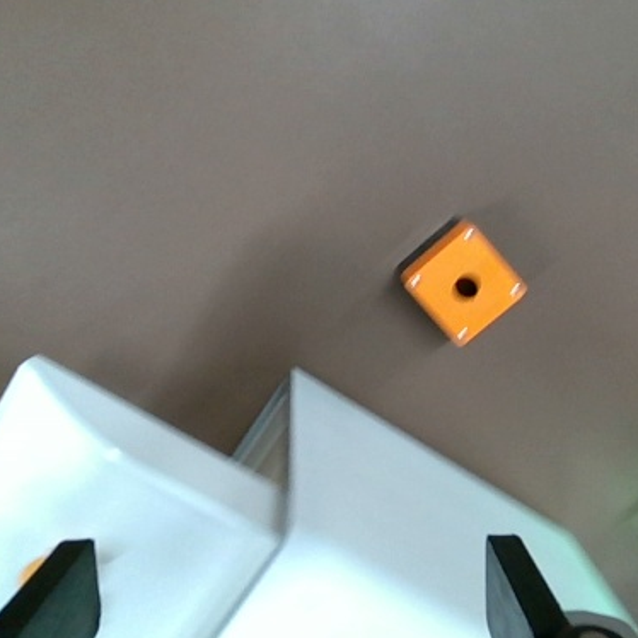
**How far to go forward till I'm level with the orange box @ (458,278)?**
39.9 cm

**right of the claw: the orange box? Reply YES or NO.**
YES

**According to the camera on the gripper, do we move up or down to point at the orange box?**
Up

